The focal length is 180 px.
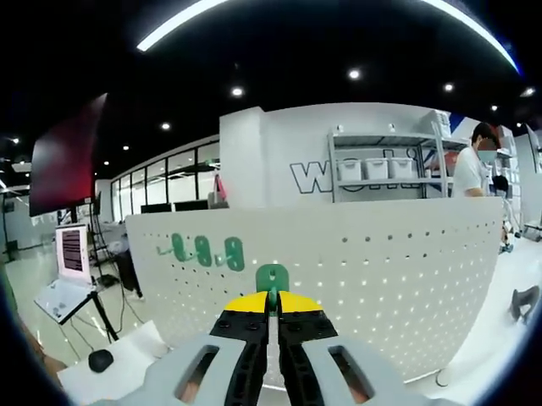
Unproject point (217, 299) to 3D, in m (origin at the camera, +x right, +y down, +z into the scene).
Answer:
(-0.084, 0.133, 0.233)

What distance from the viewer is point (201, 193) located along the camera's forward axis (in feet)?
11.788

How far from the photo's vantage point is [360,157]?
7.424 feet

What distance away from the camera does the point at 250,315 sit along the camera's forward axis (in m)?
0.075

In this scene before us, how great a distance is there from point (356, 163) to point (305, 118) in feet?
3.833

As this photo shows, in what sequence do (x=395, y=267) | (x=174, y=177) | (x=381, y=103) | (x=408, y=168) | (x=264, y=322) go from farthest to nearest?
(x=174, y=177)
(x=381, y=103)
(x=408, y=168)
(x=395, y=267)
(x=264, y=322)

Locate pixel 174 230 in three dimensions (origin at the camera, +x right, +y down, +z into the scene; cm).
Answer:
(-15.1, 3.2, 24.3)

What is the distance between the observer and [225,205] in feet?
8.353

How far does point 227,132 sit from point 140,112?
6.234ft

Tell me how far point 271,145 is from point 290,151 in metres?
0.325

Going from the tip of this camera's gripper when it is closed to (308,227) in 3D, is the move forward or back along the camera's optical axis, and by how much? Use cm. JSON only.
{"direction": "forward", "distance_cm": 5.8}

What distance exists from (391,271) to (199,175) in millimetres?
3925

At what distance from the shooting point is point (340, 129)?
182.4cm

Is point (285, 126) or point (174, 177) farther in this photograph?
point (174, 177)

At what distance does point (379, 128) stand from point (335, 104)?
0.765 m

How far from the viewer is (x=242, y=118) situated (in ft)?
8.204

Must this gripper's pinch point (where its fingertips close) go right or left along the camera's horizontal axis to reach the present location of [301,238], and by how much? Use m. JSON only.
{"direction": "right", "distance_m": 0.019}

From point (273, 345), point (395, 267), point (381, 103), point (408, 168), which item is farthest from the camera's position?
point (381, 103)

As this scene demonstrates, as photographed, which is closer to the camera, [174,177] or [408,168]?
[408,168]

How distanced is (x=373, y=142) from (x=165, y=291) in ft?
8.227

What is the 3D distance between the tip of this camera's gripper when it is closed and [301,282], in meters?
0.075

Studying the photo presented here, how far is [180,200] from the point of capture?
3808 millimetres

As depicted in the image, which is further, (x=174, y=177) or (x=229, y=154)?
(x=174, y=177)

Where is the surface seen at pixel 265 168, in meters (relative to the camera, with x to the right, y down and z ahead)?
(-0.120, -0.596, 2.567)

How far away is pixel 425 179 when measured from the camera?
1.610 metres

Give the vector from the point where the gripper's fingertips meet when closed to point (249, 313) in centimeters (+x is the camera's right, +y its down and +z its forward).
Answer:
(-2.3, -0.5, -5.1)

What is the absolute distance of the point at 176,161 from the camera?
3.796 m
